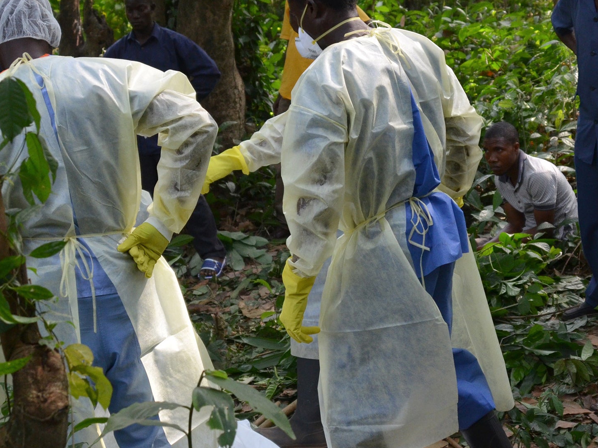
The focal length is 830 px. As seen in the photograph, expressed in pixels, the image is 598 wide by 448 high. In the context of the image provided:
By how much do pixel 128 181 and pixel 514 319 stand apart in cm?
241

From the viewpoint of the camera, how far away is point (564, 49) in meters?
6.58

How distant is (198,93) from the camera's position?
5.78 meters

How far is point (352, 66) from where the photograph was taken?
97.8 inches

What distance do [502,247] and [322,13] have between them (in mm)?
2214

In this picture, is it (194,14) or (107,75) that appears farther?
(194,14)

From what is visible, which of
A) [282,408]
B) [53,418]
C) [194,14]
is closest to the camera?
[53,418]

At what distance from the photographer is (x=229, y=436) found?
1384 millimetres

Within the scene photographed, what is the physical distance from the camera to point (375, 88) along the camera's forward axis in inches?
98.0

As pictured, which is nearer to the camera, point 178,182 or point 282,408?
point 178,182

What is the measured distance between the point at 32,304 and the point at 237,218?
5096 millimetres

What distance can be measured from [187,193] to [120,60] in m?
0.47

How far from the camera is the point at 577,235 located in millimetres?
4846

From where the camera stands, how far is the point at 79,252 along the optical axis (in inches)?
99.7

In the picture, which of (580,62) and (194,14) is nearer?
(580,62)

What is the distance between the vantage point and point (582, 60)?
4.14m

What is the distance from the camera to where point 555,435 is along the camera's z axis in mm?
3271

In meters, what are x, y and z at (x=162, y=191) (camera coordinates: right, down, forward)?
(-0.44, -0.10, 2.72)

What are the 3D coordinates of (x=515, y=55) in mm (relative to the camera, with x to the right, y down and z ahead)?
(1803, -1401, 6881)

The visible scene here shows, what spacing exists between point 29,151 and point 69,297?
1.13m

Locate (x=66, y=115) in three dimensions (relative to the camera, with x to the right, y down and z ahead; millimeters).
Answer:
(-683, -320, 2481)

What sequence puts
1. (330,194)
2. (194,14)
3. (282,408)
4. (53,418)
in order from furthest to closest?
(194,14) > (282,408) > (330,194) > (53,418)

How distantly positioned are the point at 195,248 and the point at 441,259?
3.50 meters
